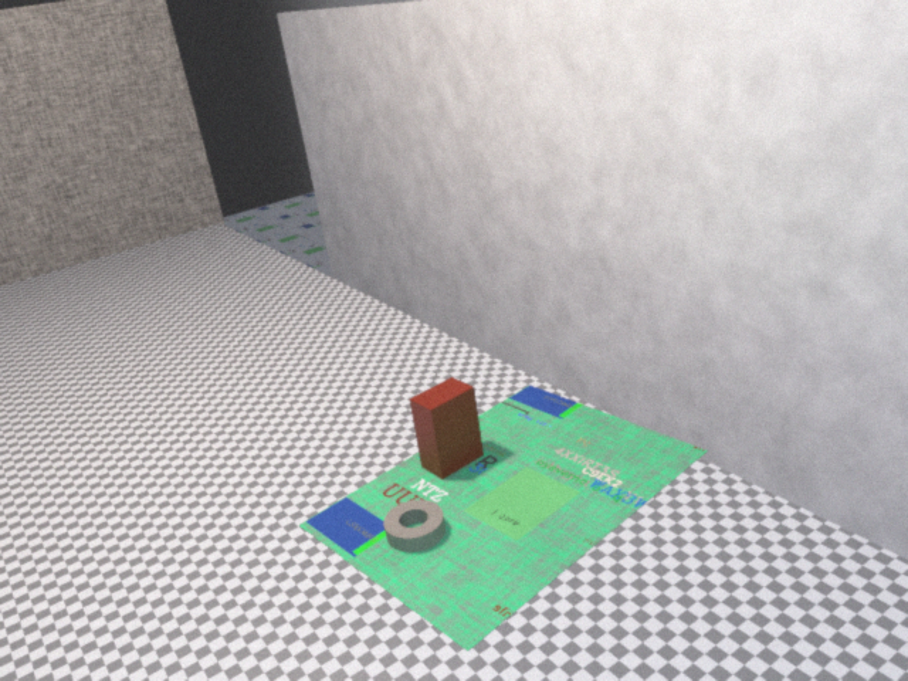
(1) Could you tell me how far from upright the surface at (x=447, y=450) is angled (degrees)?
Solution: 0
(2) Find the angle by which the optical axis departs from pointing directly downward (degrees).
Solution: 65
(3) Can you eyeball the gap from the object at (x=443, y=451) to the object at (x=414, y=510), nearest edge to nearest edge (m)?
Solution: 0.063
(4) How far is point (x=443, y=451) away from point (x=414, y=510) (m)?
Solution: 0.089
